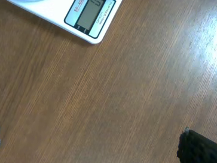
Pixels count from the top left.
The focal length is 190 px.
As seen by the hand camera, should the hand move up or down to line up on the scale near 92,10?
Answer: Seen from the hand camera, aiming at the scale near 92,10 calls for a shift up.
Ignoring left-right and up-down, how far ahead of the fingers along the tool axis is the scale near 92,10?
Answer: The forward distance from the fingertips along the gripper's pointing direction to the scale near 92,10 is 228 millimeters.
